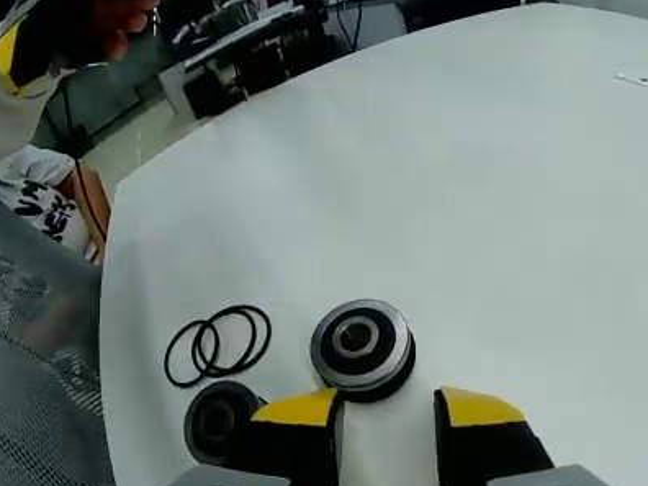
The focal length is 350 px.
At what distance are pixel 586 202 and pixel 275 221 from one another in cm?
20.5

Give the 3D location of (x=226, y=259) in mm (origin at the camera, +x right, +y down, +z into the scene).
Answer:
(-68, 12, 234)

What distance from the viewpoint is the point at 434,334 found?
0.464 ft

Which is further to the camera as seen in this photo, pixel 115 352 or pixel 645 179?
pixel 115 352

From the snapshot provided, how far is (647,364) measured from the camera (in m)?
0.087

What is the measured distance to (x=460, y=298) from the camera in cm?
14.9

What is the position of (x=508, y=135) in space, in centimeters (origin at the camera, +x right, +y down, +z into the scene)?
(14.0, -8.4, 23.1)

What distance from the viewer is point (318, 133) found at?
33.8 centimetres

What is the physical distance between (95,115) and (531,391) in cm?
587.4

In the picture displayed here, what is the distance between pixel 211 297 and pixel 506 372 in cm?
17.1

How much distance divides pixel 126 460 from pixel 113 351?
0.291 feet

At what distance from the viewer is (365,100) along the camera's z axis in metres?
0.368

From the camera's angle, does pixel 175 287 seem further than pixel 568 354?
Yes

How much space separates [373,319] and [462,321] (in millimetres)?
41

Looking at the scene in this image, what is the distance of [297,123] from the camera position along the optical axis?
0.380 metres

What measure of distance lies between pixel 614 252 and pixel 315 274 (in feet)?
0.534

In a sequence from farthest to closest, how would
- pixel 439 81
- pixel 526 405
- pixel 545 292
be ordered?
pixel 439 81, pixel 545 292, pixel 526 405

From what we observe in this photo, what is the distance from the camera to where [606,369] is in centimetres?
9.6

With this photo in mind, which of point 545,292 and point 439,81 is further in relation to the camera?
point 439,81

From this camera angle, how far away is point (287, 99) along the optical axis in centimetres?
47.0

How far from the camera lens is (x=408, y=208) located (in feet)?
0.680

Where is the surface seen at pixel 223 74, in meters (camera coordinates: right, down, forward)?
(-1.192, -1.853, 3.460)

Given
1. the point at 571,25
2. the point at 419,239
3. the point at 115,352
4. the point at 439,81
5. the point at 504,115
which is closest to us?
the point at 419,239
